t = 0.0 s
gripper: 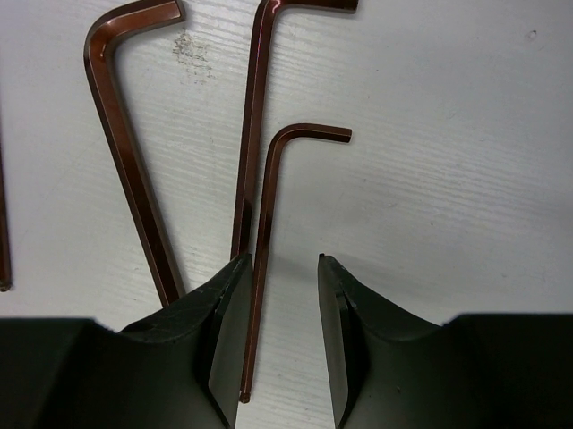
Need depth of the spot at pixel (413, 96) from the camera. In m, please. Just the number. 0.148
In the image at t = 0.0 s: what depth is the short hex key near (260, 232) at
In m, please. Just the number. 0.164
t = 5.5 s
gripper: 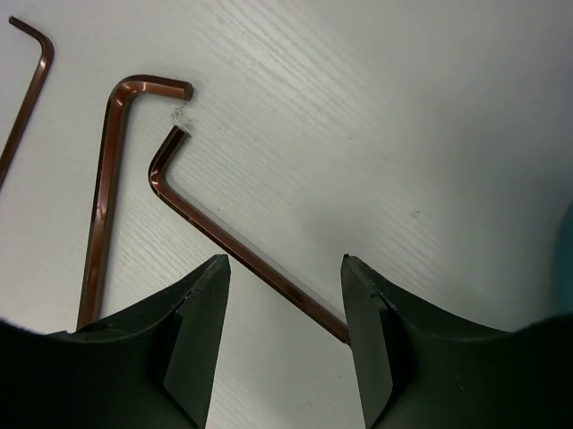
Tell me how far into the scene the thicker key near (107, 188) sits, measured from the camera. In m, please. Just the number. 0.206
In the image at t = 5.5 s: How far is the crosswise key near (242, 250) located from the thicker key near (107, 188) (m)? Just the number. 0.087
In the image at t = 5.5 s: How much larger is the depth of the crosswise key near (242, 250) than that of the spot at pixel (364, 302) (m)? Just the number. 0.102
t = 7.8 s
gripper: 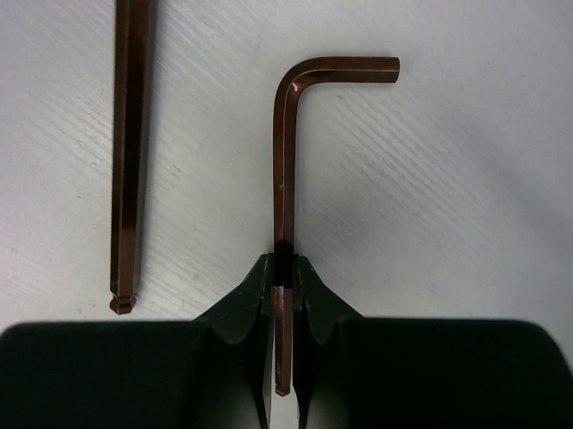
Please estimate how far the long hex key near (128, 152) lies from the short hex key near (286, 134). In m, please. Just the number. 0.057
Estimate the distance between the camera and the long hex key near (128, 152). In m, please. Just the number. 0.125
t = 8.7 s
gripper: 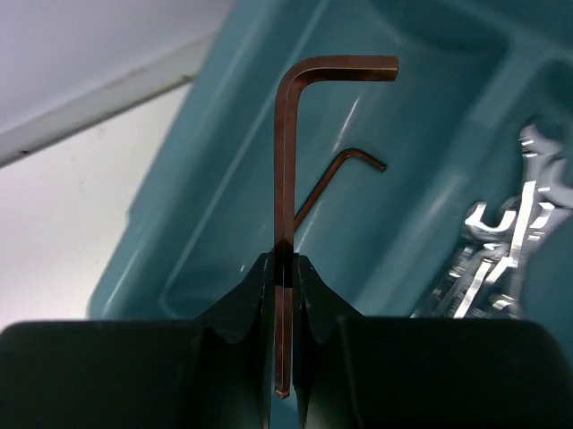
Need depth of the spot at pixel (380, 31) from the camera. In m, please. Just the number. 0.227
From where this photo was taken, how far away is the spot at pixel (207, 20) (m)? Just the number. 0.266
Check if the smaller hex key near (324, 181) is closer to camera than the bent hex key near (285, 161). No.
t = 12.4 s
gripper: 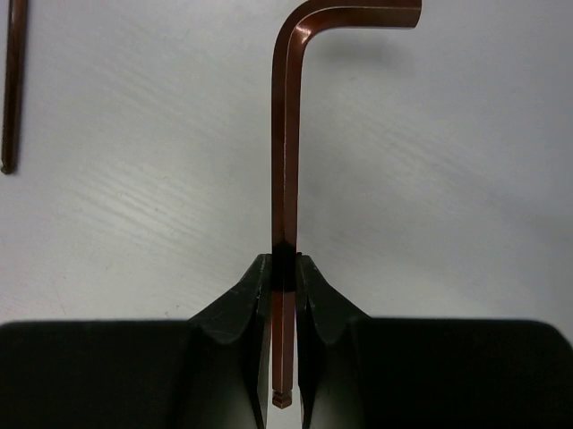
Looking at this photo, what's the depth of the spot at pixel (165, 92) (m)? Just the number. 0.145
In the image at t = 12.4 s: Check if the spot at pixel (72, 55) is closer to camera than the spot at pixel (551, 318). Yes.
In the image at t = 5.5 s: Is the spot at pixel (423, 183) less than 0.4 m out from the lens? Yes.
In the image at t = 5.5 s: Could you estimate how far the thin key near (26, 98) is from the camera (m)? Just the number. 0.210
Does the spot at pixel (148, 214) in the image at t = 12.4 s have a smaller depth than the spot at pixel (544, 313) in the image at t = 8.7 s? Yes.
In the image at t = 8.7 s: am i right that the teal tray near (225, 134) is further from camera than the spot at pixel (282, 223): Yes.
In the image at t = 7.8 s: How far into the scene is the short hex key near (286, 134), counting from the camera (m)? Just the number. 0.125
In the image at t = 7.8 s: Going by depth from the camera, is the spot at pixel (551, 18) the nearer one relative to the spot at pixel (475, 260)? Yes.
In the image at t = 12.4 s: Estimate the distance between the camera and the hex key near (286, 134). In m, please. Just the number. 0.122
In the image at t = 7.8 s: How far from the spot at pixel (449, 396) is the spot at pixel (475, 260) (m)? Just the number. 0.141
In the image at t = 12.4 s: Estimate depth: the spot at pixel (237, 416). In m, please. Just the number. 0.068
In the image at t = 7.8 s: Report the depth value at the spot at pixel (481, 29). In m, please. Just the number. 0.111
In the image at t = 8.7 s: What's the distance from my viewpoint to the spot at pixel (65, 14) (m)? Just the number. 0.287
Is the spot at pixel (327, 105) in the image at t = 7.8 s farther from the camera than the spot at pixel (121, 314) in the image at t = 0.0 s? No.
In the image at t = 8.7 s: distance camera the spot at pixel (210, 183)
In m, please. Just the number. 0.209
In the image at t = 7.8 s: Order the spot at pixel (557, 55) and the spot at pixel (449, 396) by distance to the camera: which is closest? spot at pixel (449, 396)
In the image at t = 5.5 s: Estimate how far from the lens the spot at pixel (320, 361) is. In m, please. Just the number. 0.205
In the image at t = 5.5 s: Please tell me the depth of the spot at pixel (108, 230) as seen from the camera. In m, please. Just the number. 0.212
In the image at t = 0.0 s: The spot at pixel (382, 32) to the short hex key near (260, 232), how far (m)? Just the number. 0.100
